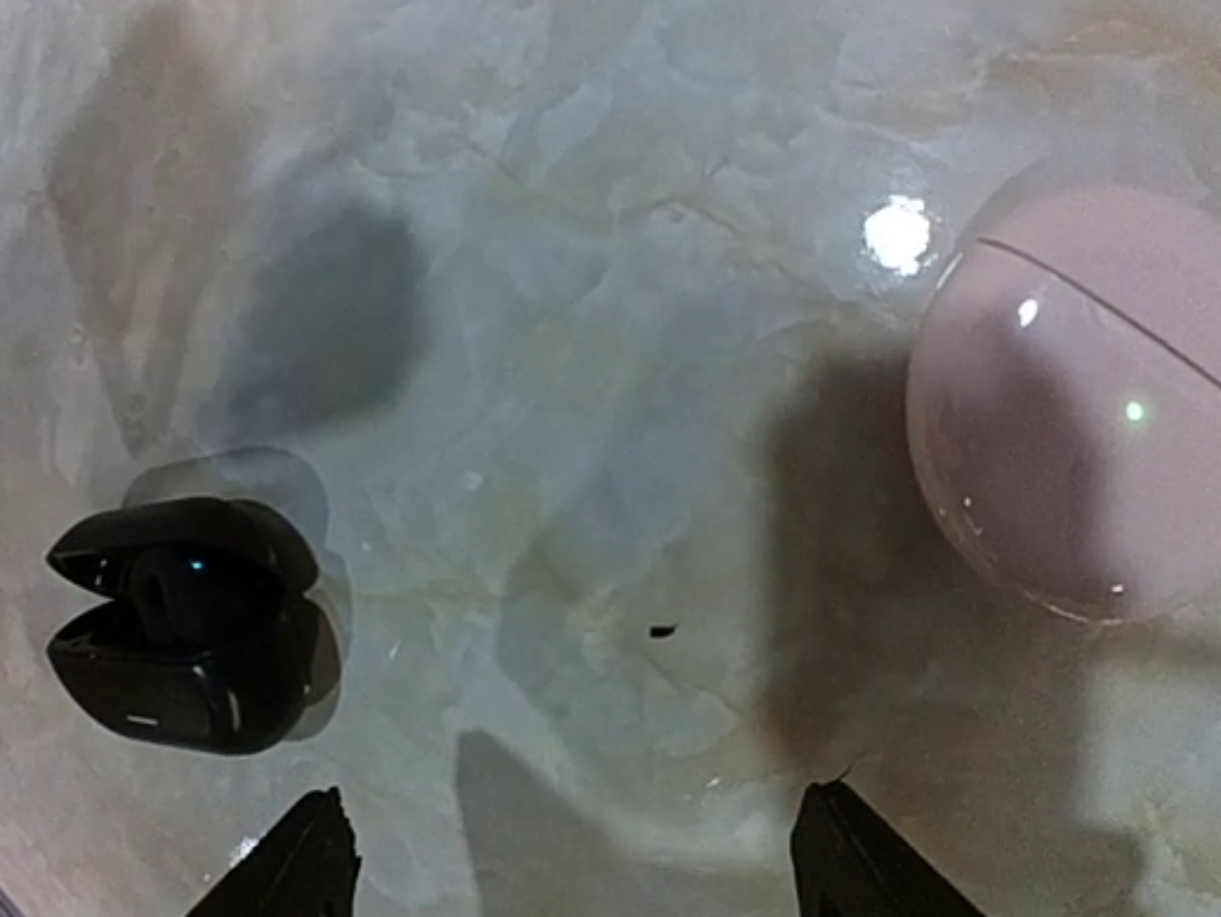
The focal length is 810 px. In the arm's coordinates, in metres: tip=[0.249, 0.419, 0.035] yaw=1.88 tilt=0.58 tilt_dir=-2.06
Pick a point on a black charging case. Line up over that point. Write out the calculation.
Black charging case: at (218, 680)
Going straight down, the gripper lands at: (637, 759)
Gap right in the image ≈ -0.062 m
Gap up in the image ≈ 0.010 m
Image right, in the arm's axes = (cos(yaw), sin(yaw)) = (cos(1.88), sin(1.88)) = (-0.304, 0.953)
Image up, in the arm's axes = (-sin(yaw), cos(yaw)) = (-0.953, -0.304)
Move = gap right × image right + gap up × image up = -0.062 × (-0.304, 0.953) + 0.010 × (-0.953, -0.304) = (0.009, -0.062) m
Target = tip + move = (0.249, 0.419) + (0.009, -0.062) = (0.258, 0.357) m
Length of the move = √(0.009² + (-0.062)²) = 0.063 m
Lined up already (within 0.02 m)? 0.063 ≥ 0.02, so no
